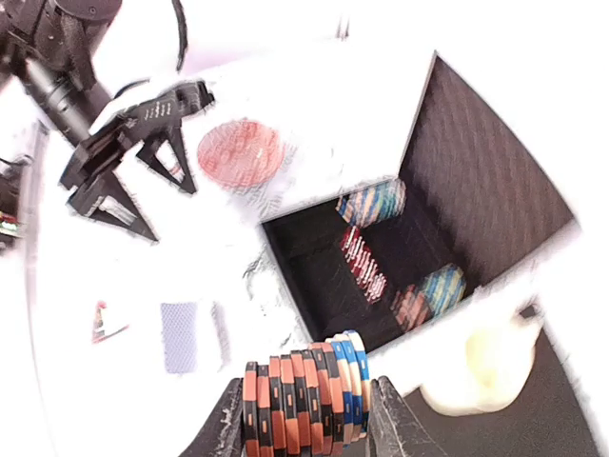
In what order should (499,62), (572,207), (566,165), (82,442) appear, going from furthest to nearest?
1. (499,62)
2. (566,165)
3. (82,442)
4. (572,207)

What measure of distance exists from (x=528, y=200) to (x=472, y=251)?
0.121 m

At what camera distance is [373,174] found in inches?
18.22

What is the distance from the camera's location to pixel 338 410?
0.247ft

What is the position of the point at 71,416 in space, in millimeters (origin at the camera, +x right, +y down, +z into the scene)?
(-294, 238, 284)

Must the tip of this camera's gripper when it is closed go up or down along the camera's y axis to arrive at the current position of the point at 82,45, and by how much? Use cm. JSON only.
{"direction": "up", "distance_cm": 18.0}

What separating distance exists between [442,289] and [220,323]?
0.842ft

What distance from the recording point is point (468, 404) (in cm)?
28.7

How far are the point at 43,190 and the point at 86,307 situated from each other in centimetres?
25.5

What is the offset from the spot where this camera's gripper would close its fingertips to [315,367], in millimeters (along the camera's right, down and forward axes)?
(1, -13, -7)

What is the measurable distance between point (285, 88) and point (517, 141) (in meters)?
0.436

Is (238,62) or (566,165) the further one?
(238,62)

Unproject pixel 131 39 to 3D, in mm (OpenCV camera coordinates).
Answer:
(-340, -364, 497)

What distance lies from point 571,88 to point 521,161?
19.9cm

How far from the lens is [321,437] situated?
0.210ft

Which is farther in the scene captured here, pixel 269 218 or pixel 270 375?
pixel 269 218

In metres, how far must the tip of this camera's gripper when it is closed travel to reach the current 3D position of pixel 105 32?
0.252

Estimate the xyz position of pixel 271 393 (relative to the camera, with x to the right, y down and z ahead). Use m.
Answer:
(-0.009, 0.043, 0.076)

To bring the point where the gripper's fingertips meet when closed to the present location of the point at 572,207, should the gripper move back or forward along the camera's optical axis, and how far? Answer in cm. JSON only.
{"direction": "forward", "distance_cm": 9.4}

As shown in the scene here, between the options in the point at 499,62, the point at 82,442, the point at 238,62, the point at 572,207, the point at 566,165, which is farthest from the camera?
the point at 238,62

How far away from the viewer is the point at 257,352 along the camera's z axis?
34.4 centimetres

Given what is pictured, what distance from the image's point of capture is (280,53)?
0.614 metres

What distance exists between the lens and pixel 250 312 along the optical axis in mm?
366

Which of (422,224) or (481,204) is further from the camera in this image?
(422,224)

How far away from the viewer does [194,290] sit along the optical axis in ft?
1.232

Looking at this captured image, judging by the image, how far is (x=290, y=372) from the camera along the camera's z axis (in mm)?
82

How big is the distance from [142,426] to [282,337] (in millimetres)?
201
